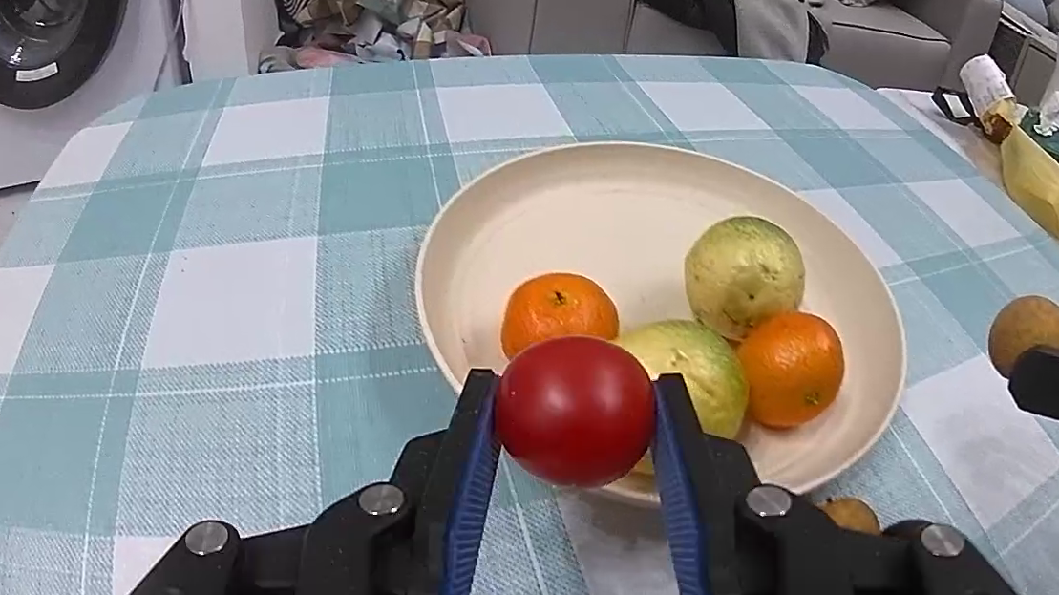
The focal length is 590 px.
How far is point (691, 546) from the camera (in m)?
0.07
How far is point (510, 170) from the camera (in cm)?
31.2
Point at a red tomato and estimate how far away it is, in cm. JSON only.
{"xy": [572, 397], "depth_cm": 11.0}
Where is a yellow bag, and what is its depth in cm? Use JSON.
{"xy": [1039, 182], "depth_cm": 61.4}
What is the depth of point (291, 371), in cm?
22.5
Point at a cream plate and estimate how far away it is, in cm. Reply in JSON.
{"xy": [615, 212], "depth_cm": 32.6}
